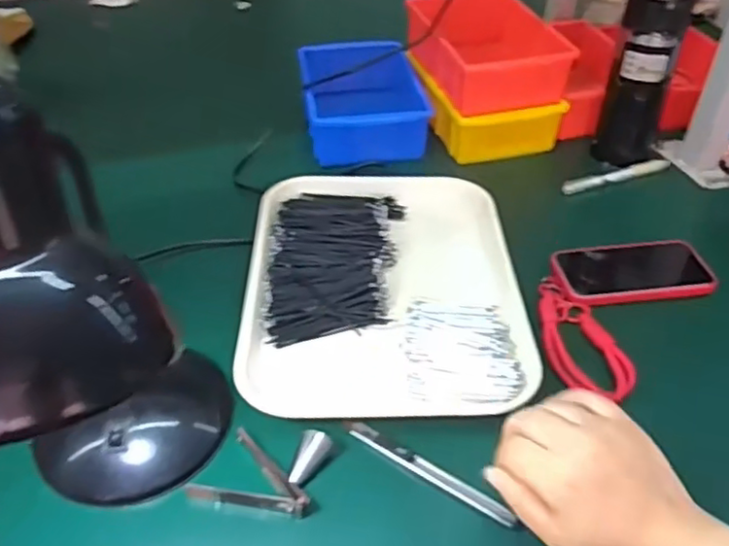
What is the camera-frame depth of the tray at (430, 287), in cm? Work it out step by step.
Edge pixels: (232, 365), (543, 367)
Real size across the line of sight ≈ 27.5 cm
Apparent size = √((543 - 232)² + (367 - 365)²) = 311 px
Focal length ≈ 670 px
Distance = focal length × real size / apparent size = 670 × 27.5 / 311 = 59.2 cm
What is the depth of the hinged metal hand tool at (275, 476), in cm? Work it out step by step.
Edge pixels: (237, 436), (310, 504)
Real size across the line of sight ≈ 6.6 cm
Apparent size = √((310 - 237)² + (504 - 436)²) = 100 px
Distance = focal length × real size / apparent size = 670 × 6.6 / 100 = 44.2 cm
